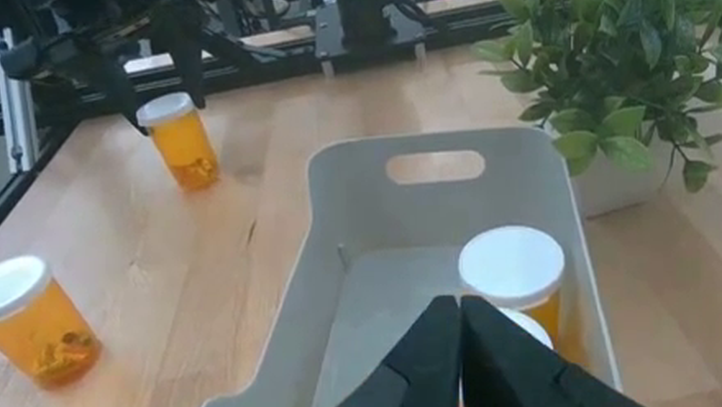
- the surface at <671, 117> to the surface at <250, 171> dist: 345 mm
- shallower of the surface at <215, 151> and the surface at <276, 330>: the surface at <276, 330>
- sensor-to-surface at <676, 358> distance: 249 mm
- the surface at <276, 330> distance from the surface at <161, 394>: 104 mm
